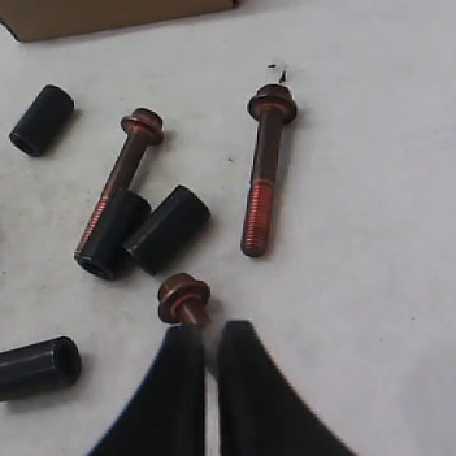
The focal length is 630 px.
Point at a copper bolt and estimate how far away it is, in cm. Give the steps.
Position in the image: (182, 295)
Endpoints: (159, 299), (208, 299)
Size in pixels = 208 - 159 = 49 px
Real size ~ 1.8 cm
Depth = focal length * real size / size in pixels = 630 * 1.8 / 49 = 23.1 cm
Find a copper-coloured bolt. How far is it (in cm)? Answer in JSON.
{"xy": [272, 107], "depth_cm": 26.6}
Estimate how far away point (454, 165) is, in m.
0.228
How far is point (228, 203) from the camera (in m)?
0.257
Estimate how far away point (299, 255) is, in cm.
23.0
